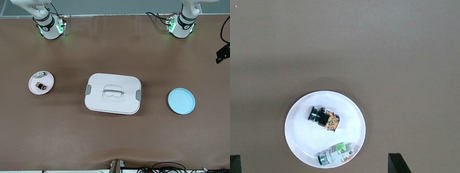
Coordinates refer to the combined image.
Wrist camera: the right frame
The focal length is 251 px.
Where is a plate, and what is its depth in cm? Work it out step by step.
Location: (304, 135)
Endpoints: (284, 129), (365, 129)
Apparent span = 365 - 284 = 81 px
Real span ≈ 18.5 cm
Distance = focal length * real span / apparent span = 251 * 18.5 / 81 = 57.3 cm
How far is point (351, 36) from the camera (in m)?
0.555
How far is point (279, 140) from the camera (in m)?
0.588
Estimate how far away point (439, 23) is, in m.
0.549
